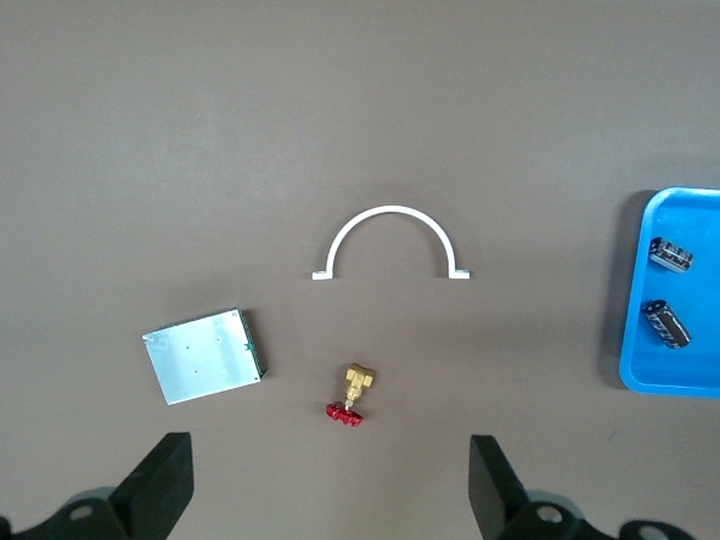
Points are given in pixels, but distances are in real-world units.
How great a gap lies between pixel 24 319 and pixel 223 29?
1.535 feet

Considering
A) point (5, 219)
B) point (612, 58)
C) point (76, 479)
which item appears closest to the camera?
point (612, 58)

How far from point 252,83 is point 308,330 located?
323 millimetres

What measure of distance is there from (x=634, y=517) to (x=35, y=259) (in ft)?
2.966

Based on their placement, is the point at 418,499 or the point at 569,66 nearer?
the point at 569,66

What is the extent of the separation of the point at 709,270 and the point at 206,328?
0.654m

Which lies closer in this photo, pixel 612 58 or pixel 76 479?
pixel 612 58

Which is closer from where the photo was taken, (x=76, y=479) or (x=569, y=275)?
(x=569, y=275)

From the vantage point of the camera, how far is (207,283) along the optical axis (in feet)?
2.057

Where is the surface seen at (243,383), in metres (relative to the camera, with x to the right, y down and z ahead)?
(-0.150, 0.147, 0.606)

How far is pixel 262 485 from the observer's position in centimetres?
66.4

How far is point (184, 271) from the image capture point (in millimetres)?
625

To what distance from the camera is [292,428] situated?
2.137 ft

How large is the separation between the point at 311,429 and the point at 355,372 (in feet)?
0.365

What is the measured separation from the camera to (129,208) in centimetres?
61.6

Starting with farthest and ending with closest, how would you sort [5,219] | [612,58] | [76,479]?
[76,479]
[5,219]
[612,58]

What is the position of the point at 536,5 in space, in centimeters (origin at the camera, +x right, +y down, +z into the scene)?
(21.3, -31.9, 57.2)

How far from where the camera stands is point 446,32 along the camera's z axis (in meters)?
0.578

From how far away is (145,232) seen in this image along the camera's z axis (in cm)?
61.9

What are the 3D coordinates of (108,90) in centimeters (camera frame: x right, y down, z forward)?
(-31.7, -22.6, 59.6)

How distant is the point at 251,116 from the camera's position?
1.957 ft

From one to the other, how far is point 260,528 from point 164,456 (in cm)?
63.9

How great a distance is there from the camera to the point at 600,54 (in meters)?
0.578
